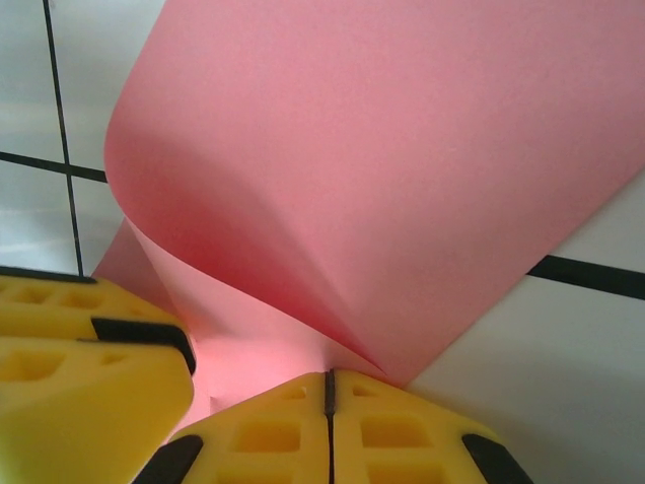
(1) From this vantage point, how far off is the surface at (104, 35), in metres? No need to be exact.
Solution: 0.12 metres.
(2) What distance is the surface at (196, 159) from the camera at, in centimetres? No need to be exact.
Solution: 11 centimetres.
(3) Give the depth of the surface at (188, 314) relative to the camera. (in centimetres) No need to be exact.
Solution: 12 centimetres.
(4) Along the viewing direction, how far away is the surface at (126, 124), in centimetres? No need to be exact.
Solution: 12 centimetres.
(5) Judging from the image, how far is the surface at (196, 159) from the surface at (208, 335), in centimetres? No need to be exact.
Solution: 5 centimetres.
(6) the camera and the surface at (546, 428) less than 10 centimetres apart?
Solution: Yes.
